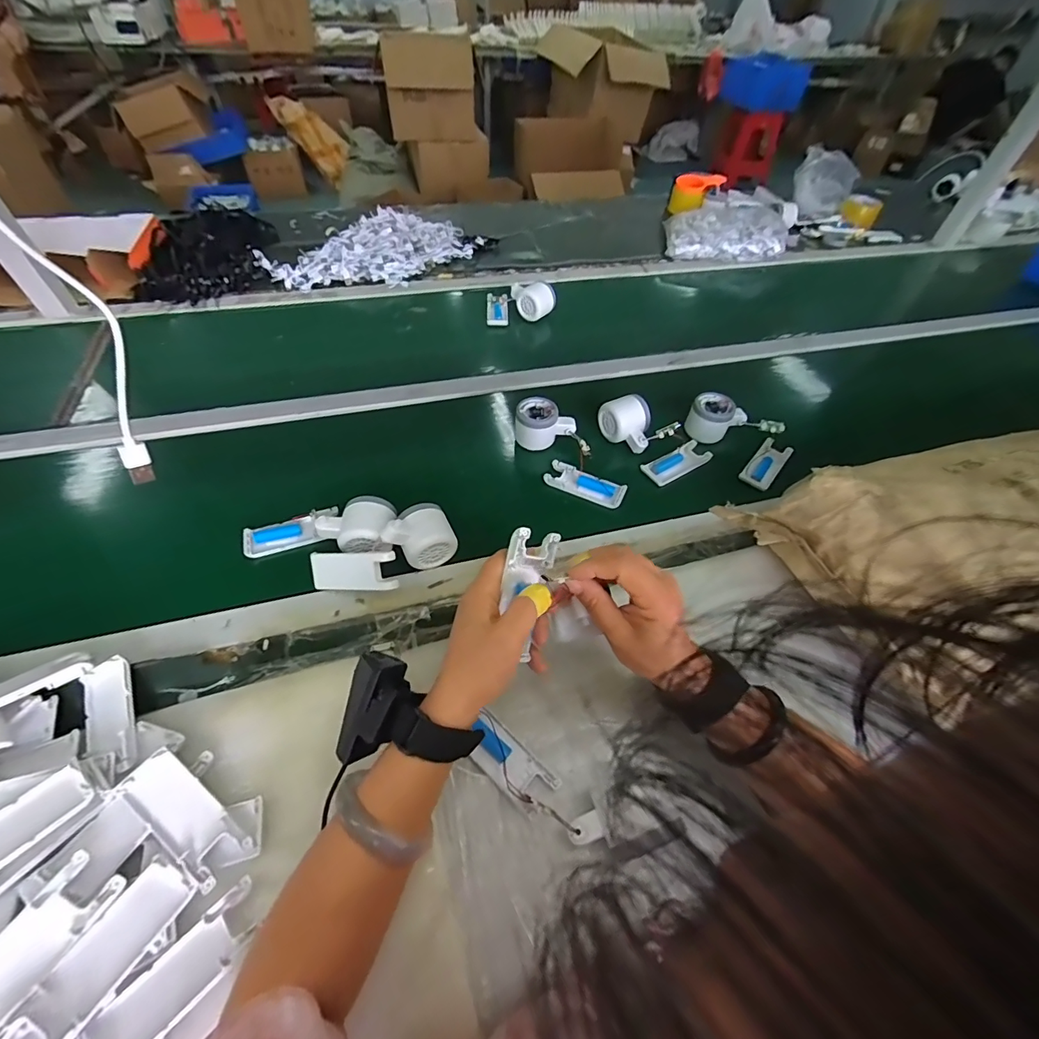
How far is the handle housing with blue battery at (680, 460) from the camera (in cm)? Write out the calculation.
Opposite edges: (651, 481), (708, 451)
Real size ≈ 9.0 cm
Size in pixels = sqrt((708 - 651)^2 + (481 - 451)^2) = 64 px
Focal length ≈ 450 px
Distance from the camera = focal length * real size / size in pixels = 450 * 9.0 / 64 = 63.3 cm
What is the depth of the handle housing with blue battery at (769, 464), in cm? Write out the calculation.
Opposite edges: (790, 447), (759, 491)
Real size ≈ 7.5 cm
Size in pixels = sqrt((790 - 759)^2 + (491 - 447)^2) = 54 px
Distance from the camera = focal length * real size / size in pixels = 450 * 7.5 / 54 = 62.5 cm
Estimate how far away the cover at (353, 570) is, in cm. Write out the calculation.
Opposite edges: (310, 559), (395, 557)
Real size ≈ 9.0 cm
Size in pixels = sqrt((395 - 310)^2 + (559 - 557)^2) = 85 px
Distance from the camera = focal length * real size / size in pixels = 450 * 9.0 / 85 = 47.6 cm
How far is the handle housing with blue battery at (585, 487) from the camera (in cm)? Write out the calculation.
Opposite edges: (544, 474), (621, 503)
Real size ≈ 10.9 cm
Size in pixels = sqrt((621 - 544)^2 + (503 - 474)^2) = 82 px
Distance from the camera = focal length * real size / size in pixels = 450 * 10.9 / 82 = 59.8 cm
